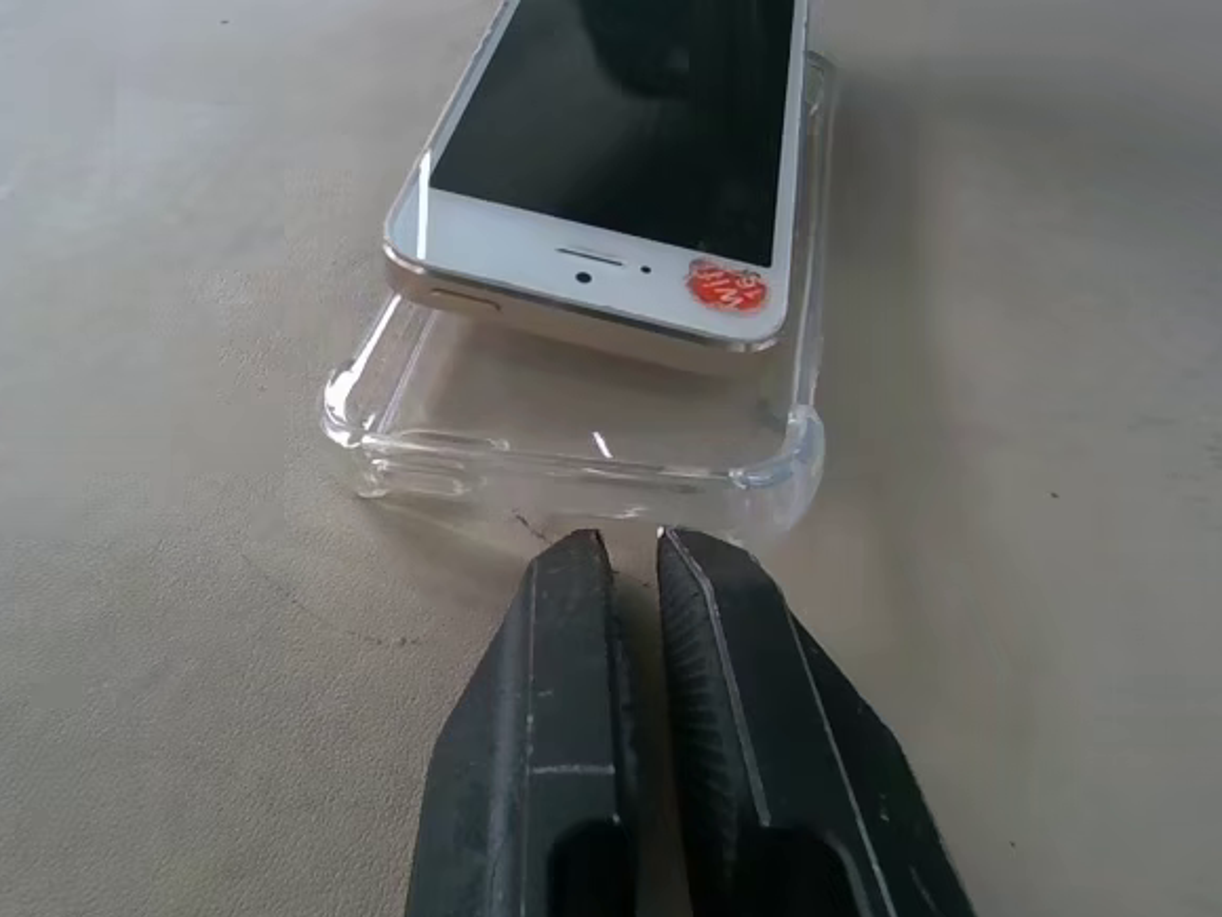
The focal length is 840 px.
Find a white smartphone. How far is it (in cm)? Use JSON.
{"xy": [599, 194], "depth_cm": 11.7}
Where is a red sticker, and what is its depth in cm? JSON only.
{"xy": [730, 289], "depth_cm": 10.9}
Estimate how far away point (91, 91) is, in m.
0.156
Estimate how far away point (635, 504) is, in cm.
10.8
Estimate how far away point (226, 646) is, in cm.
9.6
